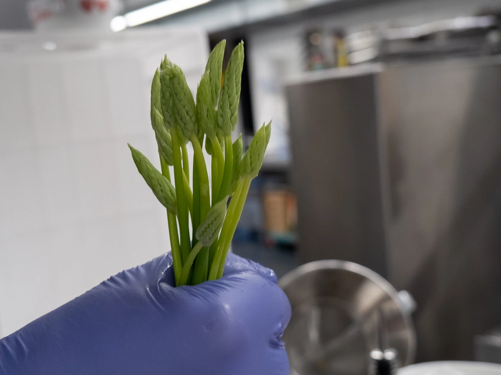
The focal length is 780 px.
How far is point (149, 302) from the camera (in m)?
0.406
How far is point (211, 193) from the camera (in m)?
0.382
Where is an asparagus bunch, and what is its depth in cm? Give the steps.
Position in the image: (223, 166)
Opposite edges: (198, 282), (219, 42)
Apparent span = sqrt((219 - 198)^2 + (282 - 42)^2) = 241 px
Actual span: about 11.4 cm
Depth = focal length * actual span / apparent span = 780 * 11.4 / 241 = 36.9 cm
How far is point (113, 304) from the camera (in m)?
0.409
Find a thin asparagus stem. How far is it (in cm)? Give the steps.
Position in the image: (181, 197)
Opposite edges: (175, 127), (185, 261)
Apparent span = sqrt((185 - 175)^2 + (261 - 127)^2) = 134 px
Actual span: about 6.5 cm
Depth = focal length * actual span / apparent span = 780 * 6.5 / 134 = 37.8 cm
